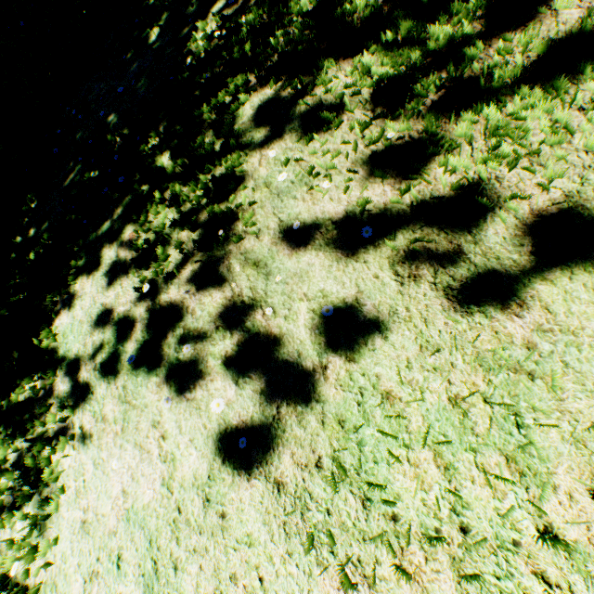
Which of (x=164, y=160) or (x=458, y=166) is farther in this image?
(x=164, y=160)

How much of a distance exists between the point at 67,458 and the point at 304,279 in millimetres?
2759

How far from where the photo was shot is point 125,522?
2205 mm

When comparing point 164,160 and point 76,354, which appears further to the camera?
point 164,160

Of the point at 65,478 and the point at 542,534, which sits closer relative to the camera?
the point at 542,534

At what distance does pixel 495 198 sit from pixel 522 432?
131 centimetres

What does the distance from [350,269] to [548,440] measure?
4.40 feet

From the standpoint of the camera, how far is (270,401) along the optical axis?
6.59 feet

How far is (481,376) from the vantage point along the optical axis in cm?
157

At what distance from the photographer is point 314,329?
2.03m

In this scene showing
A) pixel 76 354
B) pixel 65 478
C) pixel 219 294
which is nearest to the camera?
pixel 219 294

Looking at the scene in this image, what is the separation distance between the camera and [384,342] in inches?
71.3

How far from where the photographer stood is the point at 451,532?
4.66 feet

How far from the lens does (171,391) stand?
238cm

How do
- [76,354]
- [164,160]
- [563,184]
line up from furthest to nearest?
[164,160], [76,354], [563,184]

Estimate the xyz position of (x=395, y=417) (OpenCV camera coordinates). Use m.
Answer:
(0.56, 0.68, 1.67)

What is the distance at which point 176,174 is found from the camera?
10.5 ft

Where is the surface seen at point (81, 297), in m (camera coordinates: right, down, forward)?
(-2.51, 0.01, 3.45)

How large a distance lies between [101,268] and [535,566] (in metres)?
4.19

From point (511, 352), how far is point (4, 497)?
466cm

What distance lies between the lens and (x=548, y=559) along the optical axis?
1.26 m

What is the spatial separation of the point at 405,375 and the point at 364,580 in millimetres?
1046

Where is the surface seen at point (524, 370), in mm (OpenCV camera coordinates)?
(1154, 374, 1504)
